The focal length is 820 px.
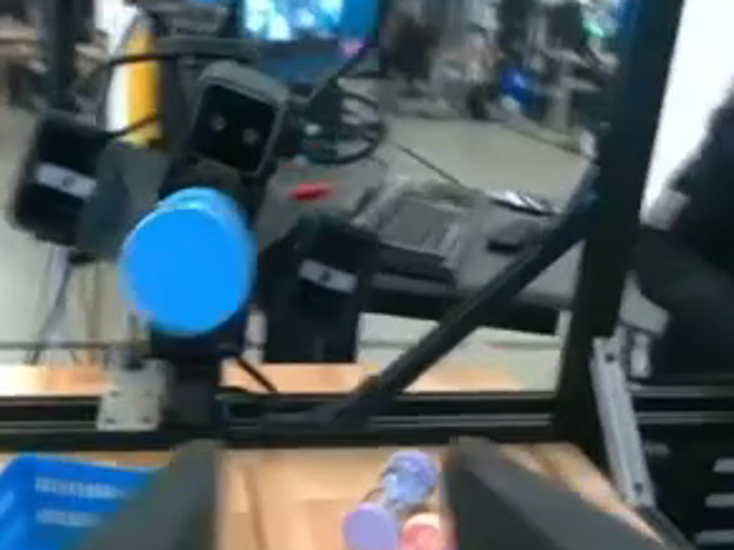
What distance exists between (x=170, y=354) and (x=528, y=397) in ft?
1.198

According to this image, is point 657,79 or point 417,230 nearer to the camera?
point 657,79

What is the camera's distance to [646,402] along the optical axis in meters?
0.849

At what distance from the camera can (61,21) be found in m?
1.049

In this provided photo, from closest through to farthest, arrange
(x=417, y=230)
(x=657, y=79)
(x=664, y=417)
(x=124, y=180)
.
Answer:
(x=124, y=180) < (x=657, y=79) < (x=664, y=417) < (x=417, y=230)

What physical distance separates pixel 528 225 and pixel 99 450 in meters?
0.724

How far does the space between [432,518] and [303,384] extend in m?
0.292

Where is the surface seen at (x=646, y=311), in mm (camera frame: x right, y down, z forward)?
(444, 62, 1375)

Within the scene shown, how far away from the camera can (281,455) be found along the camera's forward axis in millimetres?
715

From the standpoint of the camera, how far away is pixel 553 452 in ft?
2.537

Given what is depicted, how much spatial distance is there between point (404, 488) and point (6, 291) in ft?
9.944

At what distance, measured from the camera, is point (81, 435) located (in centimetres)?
68.6

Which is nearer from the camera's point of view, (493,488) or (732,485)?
(493,488)

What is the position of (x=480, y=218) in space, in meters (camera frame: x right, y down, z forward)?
(0.158, -0.080, 1.211)

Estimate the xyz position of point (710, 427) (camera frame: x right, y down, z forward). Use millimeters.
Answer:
(327, 149, 823)

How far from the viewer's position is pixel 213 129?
0.427 metres

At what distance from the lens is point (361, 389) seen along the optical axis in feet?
2.430

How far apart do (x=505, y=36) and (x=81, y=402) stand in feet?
15.330

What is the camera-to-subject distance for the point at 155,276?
265 mm

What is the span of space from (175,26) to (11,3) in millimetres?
4798

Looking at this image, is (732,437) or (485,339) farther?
(485,339)

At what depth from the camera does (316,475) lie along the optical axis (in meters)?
0.691

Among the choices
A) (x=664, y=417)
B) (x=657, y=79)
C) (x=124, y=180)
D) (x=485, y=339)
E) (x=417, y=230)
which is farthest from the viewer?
(x=417, y=230)
